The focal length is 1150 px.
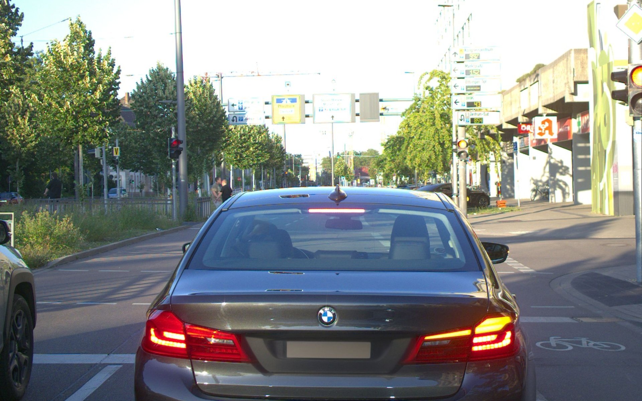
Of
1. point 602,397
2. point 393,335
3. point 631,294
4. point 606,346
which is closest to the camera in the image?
point 393,335

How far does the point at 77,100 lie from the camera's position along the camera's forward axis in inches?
1352

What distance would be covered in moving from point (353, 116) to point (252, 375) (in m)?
70.7

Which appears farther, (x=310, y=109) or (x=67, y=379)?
(x=310, y=109)

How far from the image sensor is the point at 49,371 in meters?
9.16

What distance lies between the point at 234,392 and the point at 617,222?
33745 millimetres

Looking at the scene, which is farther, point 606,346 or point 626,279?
point 626,279

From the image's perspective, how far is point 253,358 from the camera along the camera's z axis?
15.1ft

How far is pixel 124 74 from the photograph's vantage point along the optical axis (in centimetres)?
3453

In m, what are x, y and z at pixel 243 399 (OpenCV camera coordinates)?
(-0.30, 0.81, 4.58)

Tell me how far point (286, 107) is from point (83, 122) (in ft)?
135

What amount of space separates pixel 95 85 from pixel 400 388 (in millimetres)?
30790

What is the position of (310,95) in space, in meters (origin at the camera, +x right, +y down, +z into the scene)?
(-0.53, -6.57, 74.78)

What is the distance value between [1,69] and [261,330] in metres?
22.8

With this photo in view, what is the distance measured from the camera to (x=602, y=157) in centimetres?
4541

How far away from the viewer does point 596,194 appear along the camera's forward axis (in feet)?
181

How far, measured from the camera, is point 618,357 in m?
10.0

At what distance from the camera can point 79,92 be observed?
34611 millimetres

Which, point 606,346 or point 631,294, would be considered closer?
point 606,346

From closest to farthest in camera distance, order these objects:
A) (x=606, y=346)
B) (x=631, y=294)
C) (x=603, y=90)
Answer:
(x=606, y=346), (x=631, y=294), (x=603, y=90)

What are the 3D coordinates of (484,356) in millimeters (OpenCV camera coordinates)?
(665, 637, 4602)

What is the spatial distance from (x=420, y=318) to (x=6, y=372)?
3828mm

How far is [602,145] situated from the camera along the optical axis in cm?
4534
